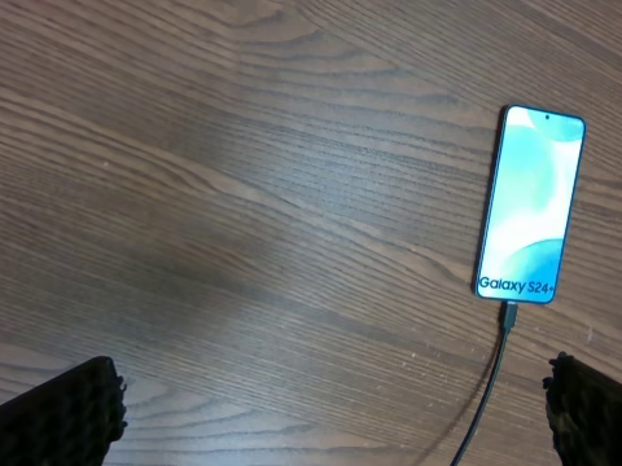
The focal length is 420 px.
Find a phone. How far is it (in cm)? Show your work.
Location: (543, 133)
Opposite edges: (514, 300), (546, 110)
Apparent size = √((546 − 514)² + (300 − 110)²) = 193 px
True size ≈ 15.6 cm
Depth = focal length × true size ÷ apparent size = 420 × 15.6 ÷ 193 = 33.9 cm
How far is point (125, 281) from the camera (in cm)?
29.5
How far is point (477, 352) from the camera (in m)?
0.36
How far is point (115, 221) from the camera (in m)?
0.29
